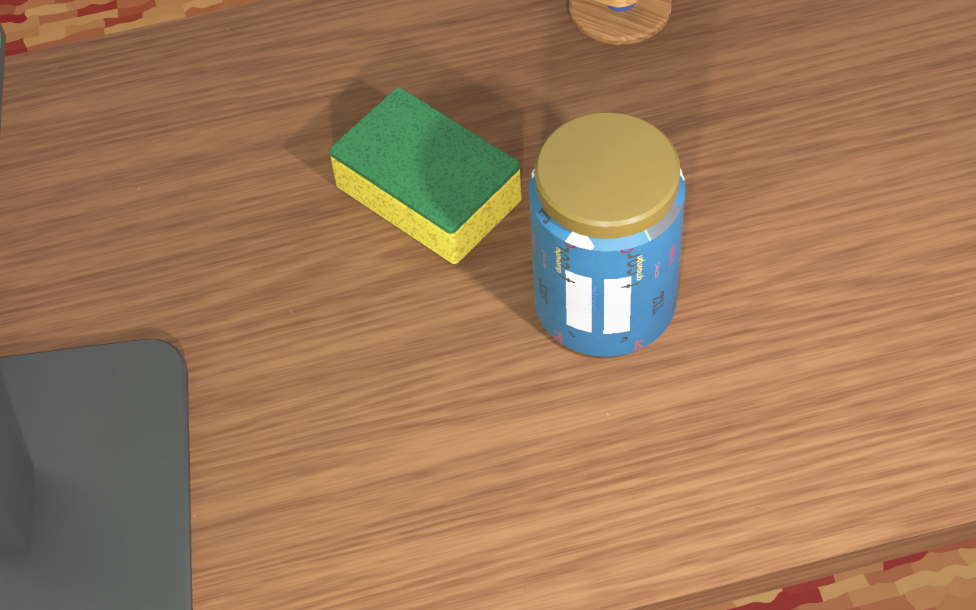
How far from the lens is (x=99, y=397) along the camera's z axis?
1.018 meters

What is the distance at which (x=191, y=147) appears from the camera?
1.137 metres

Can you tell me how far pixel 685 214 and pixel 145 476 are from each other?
0.378 metres

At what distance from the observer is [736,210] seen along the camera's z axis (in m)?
1.085

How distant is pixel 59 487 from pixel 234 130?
28.7 cm

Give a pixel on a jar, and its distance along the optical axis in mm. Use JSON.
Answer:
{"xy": [606, 232], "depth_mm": 922}

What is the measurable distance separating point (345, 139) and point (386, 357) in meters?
0.150

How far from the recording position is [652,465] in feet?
3.231

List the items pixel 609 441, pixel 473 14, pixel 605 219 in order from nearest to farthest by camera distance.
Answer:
pixel 605 219
pixel 609 441
pixel 473 14

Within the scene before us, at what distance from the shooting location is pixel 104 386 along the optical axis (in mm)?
1022

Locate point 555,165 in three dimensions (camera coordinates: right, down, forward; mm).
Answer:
(38, -78, 940)

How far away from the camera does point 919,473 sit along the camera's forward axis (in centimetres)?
97.3

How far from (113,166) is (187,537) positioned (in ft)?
0.961

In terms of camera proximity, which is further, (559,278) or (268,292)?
(268,292)

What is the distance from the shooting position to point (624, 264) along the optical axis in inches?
37.08

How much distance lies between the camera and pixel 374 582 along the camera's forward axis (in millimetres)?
952

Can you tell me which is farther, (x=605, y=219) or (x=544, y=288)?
(x=544, y=288)

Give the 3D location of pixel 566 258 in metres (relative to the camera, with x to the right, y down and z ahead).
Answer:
(0.044, -0.026, 0.948)
